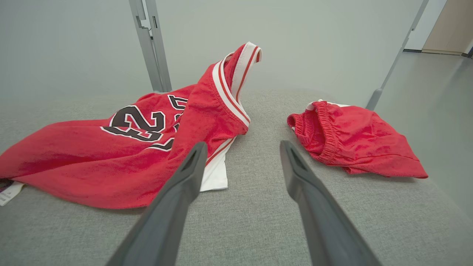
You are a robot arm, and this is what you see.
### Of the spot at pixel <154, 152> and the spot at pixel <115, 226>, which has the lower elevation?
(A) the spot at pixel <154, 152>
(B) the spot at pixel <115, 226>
B

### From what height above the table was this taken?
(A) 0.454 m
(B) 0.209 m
B

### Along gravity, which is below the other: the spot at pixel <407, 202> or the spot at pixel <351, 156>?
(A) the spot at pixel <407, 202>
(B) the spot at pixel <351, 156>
A

